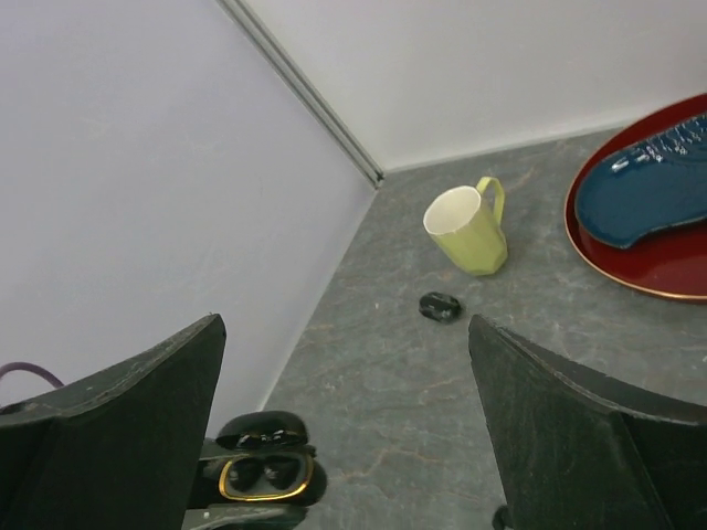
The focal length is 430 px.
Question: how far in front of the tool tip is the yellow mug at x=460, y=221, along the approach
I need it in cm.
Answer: 32.5

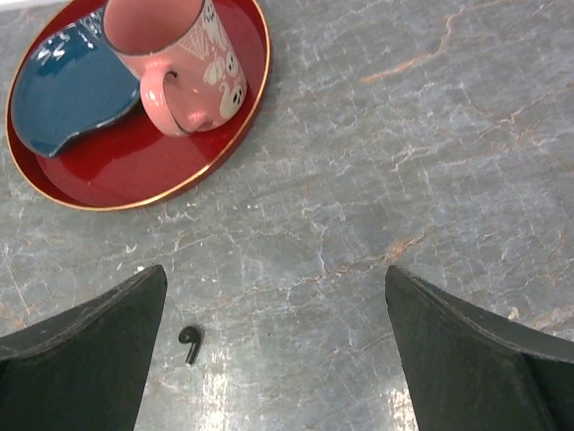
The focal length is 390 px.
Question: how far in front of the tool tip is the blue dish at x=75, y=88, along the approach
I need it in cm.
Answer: 30.4

